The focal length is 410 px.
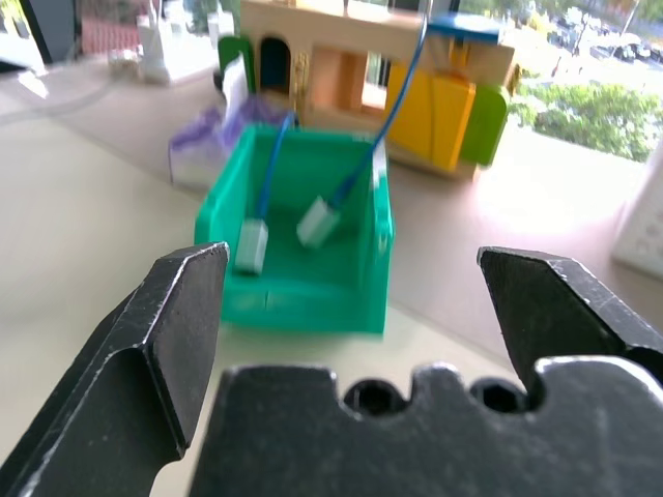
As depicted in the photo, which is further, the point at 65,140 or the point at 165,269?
the point at 65,140

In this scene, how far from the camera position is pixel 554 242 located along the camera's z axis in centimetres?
34.6

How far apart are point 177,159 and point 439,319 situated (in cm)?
25.9

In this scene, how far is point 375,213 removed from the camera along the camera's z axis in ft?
0.823

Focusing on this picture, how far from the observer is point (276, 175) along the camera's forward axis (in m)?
0.324

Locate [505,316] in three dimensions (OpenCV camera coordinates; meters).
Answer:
(0.039, 0.015, 0.089)

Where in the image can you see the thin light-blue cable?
(390, 118)

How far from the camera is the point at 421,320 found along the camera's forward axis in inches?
10.55

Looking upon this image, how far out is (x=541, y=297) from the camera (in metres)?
0.076

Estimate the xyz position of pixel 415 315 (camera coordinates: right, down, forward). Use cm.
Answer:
(5.8, 4.4, 27.1)

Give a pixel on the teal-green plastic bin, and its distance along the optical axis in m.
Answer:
(301,250), 0.316 m

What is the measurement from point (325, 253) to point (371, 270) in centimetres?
8.5

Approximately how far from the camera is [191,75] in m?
0.615

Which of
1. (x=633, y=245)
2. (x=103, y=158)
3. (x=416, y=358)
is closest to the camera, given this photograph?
(x=416, y=358)

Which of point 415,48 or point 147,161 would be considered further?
point 147,161

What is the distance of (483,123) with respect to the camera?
1.233 feet

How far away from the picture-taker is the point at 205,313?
83 millimetres

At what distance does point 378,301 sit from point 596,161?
39.4 centimetres

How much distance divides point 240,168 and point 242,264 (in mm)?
69
